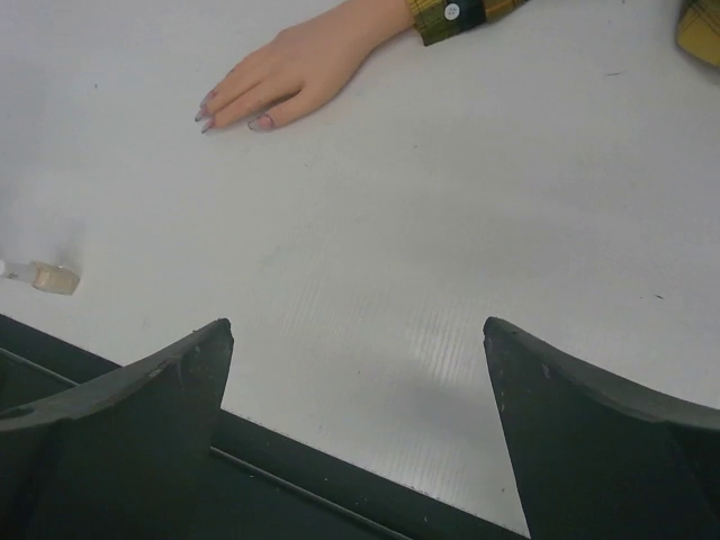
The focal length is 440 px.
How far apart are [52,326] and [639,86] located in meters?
0.57

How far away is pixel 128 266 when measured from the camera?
42.9 cm

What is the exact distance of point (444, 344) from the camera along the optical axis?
0.33 metres

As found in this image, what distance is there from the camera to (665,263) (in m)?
0.30

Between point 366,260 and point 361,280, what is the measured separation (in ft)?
0.06

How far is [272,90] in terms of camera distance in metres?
0.39

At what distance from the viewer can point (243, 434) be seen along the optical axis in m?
0.36

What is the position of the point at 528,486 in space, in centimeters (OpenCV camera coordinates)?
(4.3, 5.4, 11.1)

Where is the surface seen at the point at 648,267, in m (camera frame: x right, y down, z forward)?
(0.200, -0.006, 0.303)

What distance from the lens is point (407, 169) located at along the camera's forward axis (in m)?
0.37

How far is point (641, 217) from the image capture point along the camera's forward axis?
310 millimetres

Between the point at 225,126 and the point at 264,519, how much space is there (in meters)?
0.35

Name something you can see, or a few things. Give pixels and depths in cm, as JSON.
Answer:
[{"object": "nails", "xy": [201, 114], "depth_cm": 43.4}]

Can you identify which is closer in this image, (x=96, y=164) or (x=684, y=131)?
(x=684, y=131)

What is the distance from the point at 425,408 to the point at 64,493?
0.933ft

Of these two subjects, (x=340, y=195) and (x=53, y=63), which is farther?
(x=53, y=63)

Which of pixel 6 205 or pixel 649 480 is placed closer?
pixel 649 480

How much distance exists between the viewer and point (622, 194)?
317 mm
